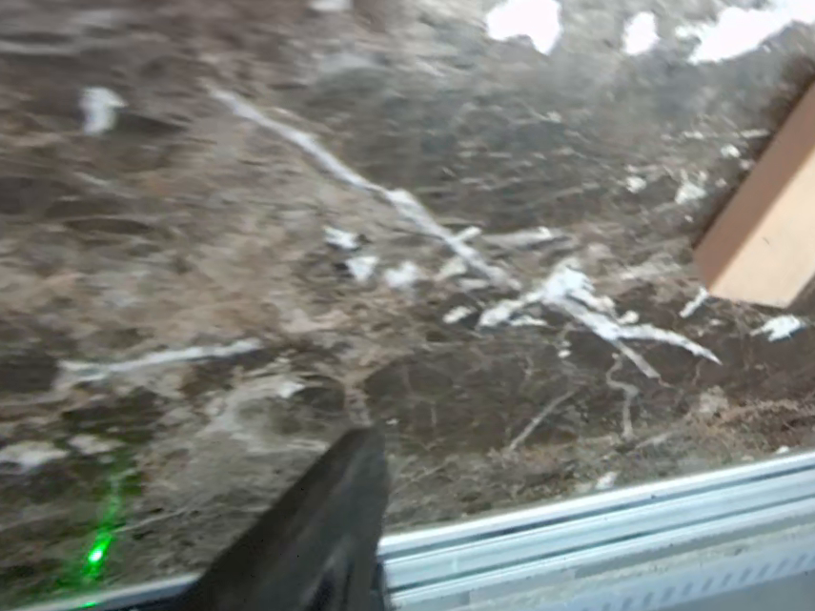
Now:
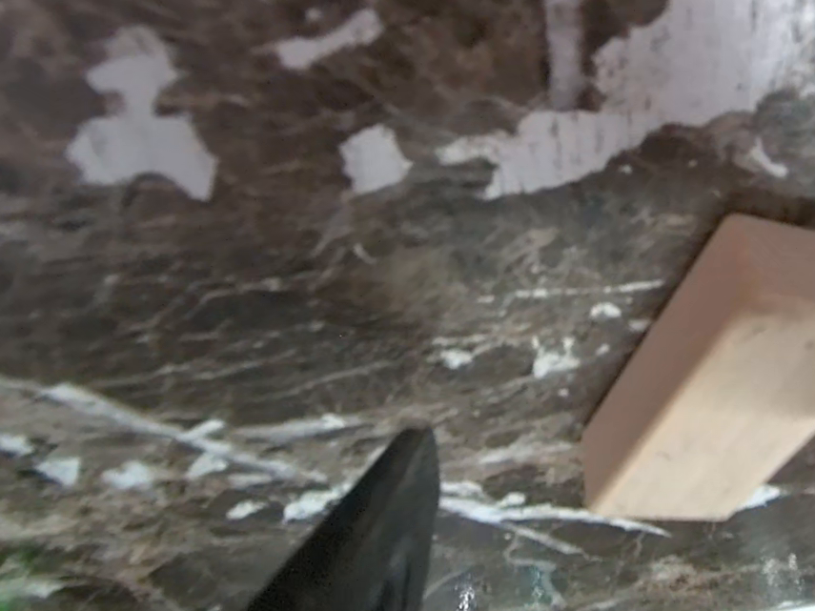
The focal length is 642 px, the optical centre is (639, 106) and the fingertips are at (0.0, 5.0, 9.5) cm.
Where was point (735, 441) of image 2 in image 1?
[804, 234]
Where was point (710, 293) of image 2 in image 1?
[806, 128]
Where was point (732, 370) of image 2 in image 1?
out of view
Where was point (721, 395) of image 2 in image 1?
[807, 191]
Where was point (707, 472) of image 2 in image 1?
[784, 260]
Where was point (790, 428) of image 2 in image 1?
out of view
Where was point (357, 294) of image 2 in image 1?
[597, 128]
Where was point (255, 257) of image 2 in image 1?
[553, 96]
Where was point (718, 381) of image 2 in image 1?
[808, 179]
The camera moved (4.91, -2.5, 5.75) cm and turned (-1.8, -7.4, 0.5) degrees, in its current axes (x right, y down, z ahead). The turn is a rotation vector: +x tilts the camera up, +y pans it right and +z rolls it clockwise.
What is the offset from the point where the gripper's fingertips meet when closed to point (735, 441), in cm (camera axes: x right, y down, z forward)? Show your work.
Same point in image 1: (804, 234)
Lens distortion: small
With the camera's turn undone = (804, 234) rotated by (1.8, 7.4, -0.5) degrees = (896, 216)
Parallax in y = 216 - 441 = -225 px
Pixels from centre = 216 - 106 = 110 px
Depth = (focal length * move down - pixels from centre * move ahead) / parallax = (642 * (-2.5) - 110 * 5.75) / (-225) = (-1605 - 632.5) / (-225) = -2237.5 / (-225) = 9.9 cm
Right of the camera ~ 1.5 cm
Down from the camera ~ 4.8 cm
Offset = (right, down, depth) - fingertips = (1.5, 4.8, 9.9) - (0.0, 5.0, 9.5) = (1.5, -0.2, 0.4) cm
If I closed now, would that point be between the fingertips? yes
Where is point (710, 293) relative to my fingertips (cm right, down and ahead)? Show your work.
Same point in image 1: (806, 128)
Lens distortion: small
With the camera's turn undone = (806, 128) rotated by (1.8, 7.4, -0.5) degrees = (898, 106)
Parallax in x = 898 - 710 = 188 px
Pixels from centre = 898 - 639 = 259 px
Depth = (focal length * move right - pixels from centre * move ahead) / parallax = (642 * 4.91 - 259 * 5.75) / 188 = (3152.22 - 1489.25) / 188 = 1662.97 / 188 = 8.8 cm
Right of the camera ~ 1.0 cm
Down from the camera ~ 2.4 cm
Offset = (right, down, depth) - fingertips = (1.0, 2.4, 8.8) - (0.0, 5.0, 9.5) = (1.0, -2.6, -0.7) cm
If I closed now, would that point be between the fingertips? no
